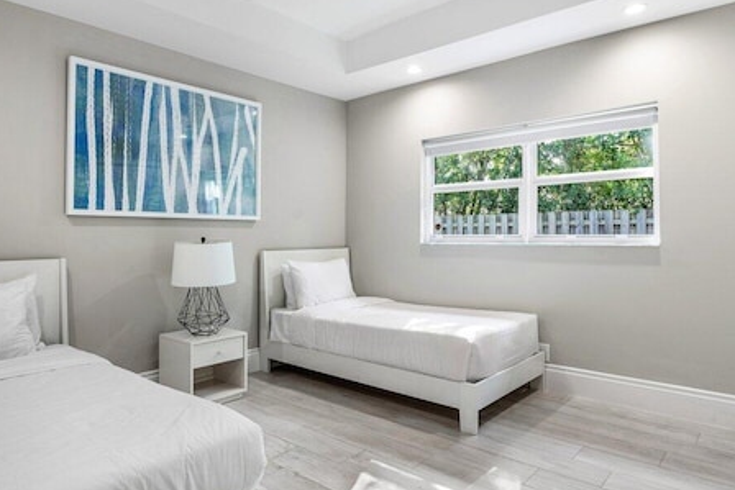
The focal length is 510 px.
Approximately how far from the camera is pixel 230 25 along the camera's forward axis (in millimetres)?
3404

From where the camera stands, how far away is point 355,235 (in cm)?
502

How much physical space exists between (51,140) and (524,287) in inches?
134

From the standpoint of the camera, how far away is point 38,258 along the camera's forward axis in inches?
116

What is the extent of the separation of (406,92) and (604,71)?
5.50 feet

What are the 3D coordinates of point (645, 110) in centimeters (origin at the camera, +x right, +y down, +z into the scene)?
(184, -89, 346)

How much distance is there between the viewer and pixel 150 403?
6.17ft

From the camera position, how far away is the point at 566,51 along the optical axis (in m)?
3.72

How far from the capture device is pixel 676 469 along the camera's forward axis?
255cm

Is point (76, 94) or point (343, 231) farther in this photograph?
point (343, 231)

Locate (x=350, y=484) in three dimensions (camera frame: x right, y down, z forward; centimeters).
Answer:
(-8, 111, 233)

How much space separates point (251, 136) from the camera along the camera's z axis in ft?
13.6

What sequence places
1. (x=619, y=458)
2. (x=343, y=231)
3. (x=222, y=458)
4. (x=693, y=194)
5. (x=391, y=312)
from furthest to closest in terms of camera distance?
1. (x=343, y=231)
2. (x=391, y=312)
3. (x=693, y=194)
4. (x=619, y=458)
5. (x=222, y=458)

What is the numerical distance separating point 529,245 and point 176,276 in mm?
2580

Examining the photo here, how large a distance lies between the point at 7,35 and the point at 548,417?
3992 millimetres

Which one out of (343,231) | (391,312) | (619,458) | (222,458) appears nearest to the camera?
(222,458)

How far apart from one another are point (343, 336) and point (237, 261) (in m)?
1.14

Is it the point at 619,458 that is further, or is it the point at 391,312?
the point at 391,312

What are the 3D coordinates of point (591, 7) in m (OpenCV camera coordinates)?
(1.34, -1.42, 3.11)

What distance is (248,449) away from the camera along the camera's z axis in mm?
1679

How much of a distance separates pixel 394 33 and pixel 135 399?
320 cm

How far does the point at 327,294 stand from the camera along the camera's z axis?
14.3ft

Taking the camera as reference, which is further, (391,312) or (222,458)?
(391,312)
